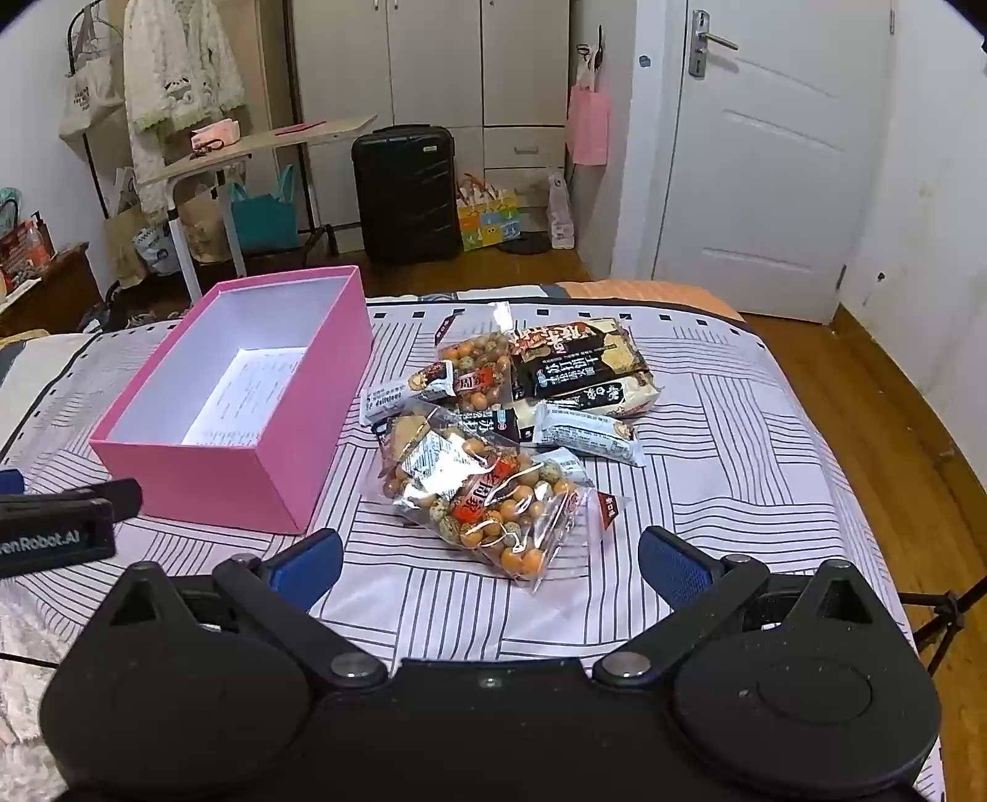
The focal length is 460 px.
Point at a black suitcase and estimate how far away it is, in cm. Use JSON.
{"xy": [402, 165], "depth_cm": 138.5}
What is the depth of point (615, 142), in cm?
114.9
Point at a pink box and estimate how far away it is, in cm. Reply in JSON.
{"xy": [238, 346], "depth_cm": 54.7}
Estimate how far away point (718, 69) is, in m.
0.868
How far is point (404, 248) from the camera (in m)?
1.626
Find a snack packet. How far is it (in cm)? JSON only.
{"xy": [598, 435], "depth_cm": 38.9}
